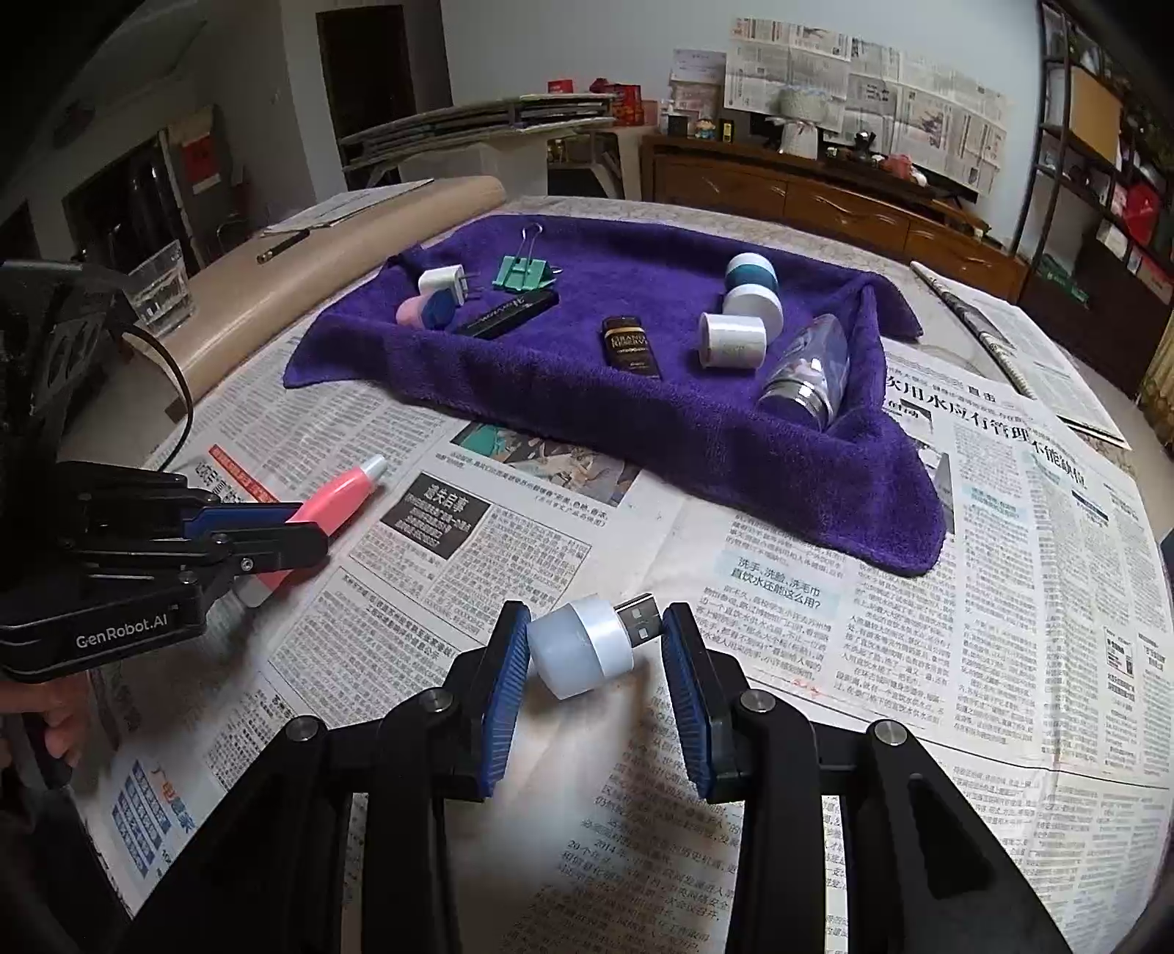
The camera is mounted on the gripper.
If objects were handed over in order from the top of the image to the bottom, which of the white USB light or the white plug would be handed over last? The white USB light
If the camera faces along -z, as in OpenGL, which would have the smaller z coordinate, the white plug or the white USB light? The white plug
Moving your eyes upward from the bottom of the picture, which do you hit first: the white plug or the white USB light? The white USB light
